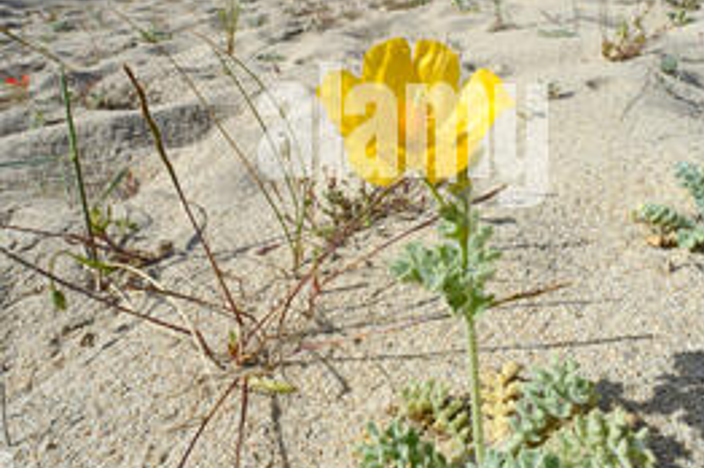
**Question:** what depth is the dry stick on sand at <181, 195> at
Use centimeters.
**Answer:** About 56.6cm.

